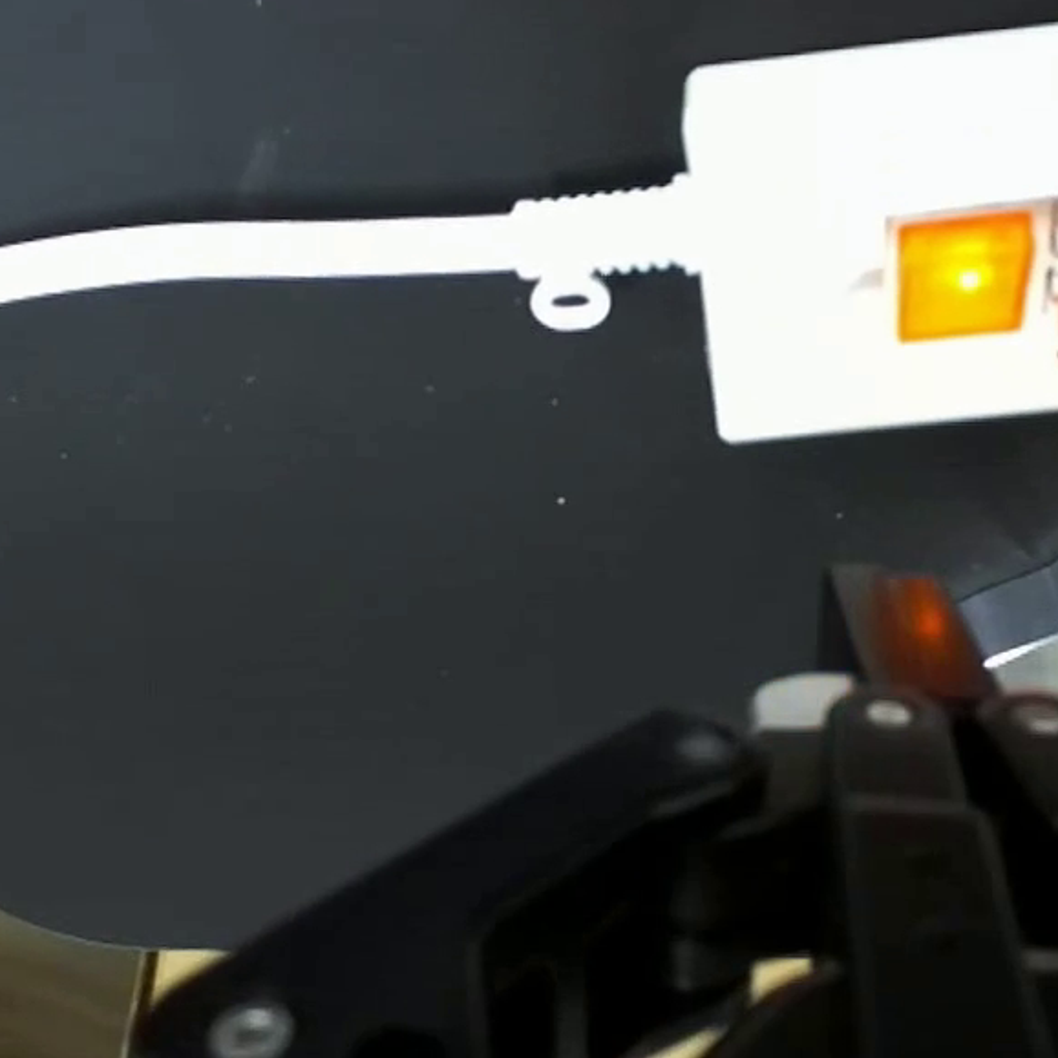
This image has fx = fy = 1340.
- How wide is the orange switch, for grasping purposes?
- 20 millimeters.
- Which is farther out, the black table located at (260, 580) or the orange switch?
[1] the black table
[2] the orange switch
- 1
